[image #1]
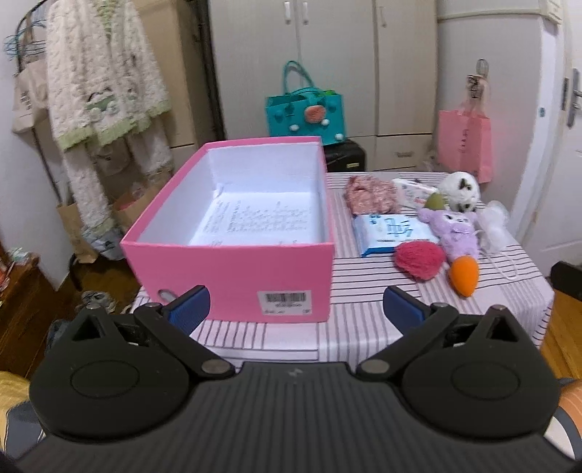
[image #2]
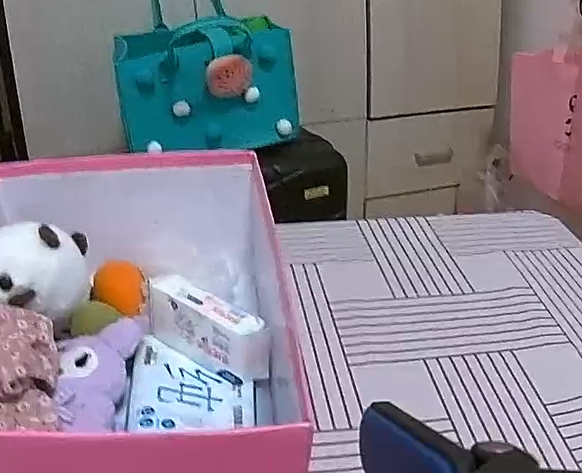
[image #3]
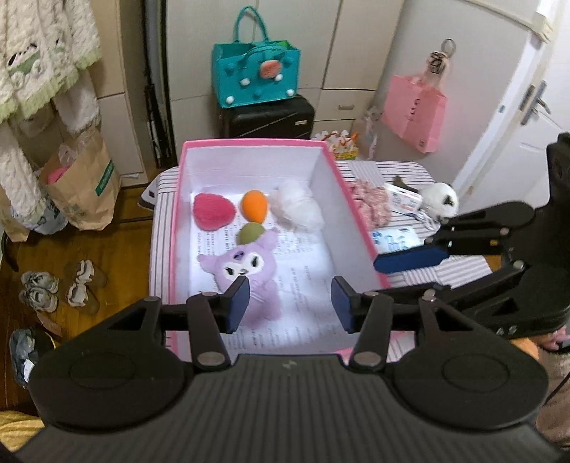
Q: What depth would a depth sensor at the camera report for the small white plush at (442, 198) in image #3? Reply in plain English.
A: Somewhere near 42.7 cm.
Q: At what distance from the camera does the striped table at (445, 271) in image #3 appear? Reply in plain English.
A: Approximately 40.1 cm.
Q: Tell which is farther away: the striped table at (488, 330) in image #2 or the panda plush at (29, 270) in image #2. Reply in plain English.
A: The more distant is the striped table.
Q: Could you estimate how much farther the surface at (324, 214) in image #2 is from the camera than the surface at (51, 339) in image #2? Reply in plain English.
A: Approximately 79.5 cm.
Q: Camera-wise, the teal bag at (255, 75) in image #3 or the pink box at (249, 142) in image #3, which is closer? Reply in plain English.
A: The pink box is in front.
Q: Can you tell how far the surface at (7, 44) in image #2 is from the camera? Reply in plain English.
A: 101.5 cm.
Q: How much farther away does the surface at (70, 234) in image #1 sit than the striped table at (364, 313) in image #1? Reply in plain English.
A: My estimate is 73.0 cm.
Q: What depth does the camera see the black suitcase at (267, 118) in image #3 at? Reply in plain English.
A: Approximately 89.5 cm.
